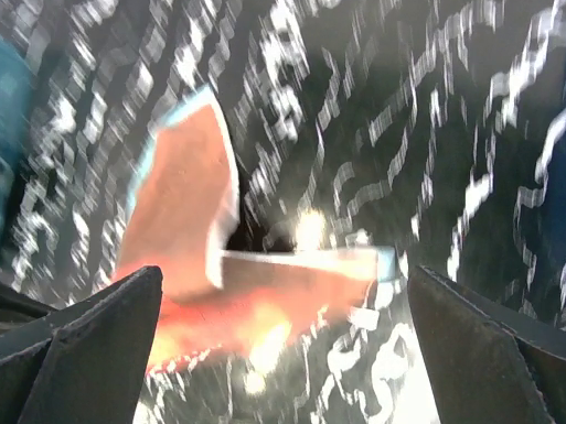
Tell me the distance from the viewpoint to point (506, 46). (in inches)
Roughly 13.4 in.

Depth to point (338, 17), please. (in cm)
Looks like 40.1 cm.

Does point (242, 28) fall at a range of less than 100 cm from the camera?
Yes

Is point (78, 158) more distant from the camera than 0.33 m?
Yes

